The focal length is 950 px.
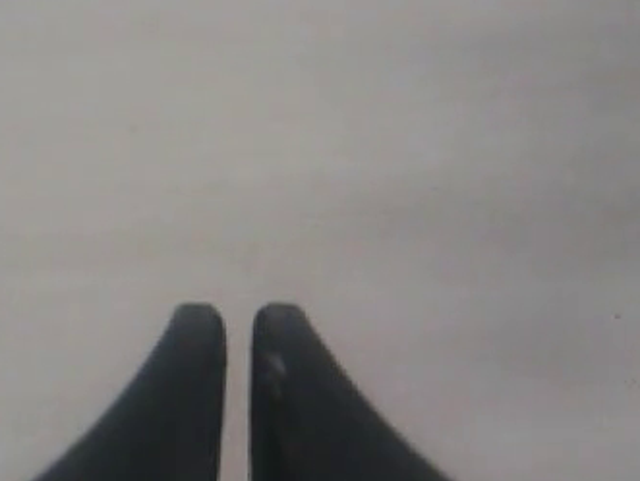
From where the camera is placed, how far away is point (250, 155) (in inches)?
18.26

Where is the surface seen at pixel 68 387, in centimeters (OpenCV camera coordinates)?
(-9.3, 5.4, 35.2)

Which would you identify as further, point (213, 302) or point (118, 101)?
point (118, 101)

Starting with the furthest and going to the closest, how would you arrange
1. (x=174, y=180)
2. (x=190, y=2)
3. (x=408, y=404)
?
(x=190, y=2) > (x=174, y=180) > (x=408, y=404)

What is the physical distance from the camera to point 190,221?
1.395 feet

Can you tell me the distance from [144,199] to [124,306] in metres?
0.07

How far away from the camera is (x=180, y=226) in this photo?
16.61 inches

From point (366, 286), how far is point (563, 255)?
0.264 ft

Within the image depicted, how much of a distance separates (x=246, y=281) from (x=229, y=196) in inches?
2.36

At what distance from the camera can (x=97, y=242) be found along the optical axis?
1.366 feet

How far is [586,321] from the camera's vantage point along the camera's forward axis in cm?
36.5

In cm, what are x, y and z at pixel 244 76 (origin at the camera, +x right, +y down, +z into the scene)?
(-4.2, -9.2, 52.6)

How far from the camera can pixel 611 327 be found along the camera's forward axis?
0.36m

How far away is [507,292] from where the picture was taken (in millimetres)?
379

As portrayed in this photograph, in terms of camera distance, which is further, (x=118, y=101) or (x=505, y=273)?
(x=118, y=101)

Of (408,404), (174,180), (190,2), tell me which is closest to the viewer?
(408,404)

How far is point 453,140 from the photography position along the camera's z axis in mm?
464

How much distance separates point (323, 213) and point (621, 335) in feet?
0.43

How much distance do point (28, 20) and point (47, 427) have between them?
353 mm

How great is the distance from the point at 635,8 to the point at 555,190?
0.628 feet

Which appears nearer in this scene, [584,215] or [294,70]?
[584,215]

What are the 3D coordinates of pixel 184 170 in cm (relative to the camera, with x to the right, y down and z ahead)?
(-6.6, -3.4, 45.7)

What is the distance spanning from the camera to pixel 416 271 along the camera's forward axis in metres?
0.39
